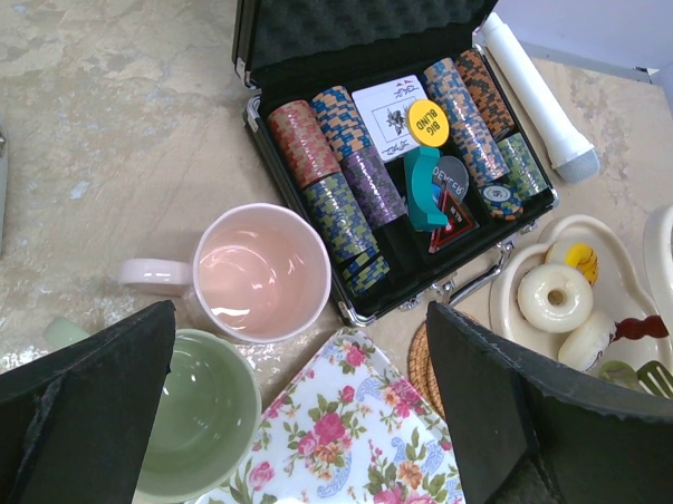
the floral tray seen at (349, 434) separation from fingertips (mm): 247
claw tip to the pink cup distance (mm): 202
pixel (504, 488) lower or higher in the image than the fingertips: lower
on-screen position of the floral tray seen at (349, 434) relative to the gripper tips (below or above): below
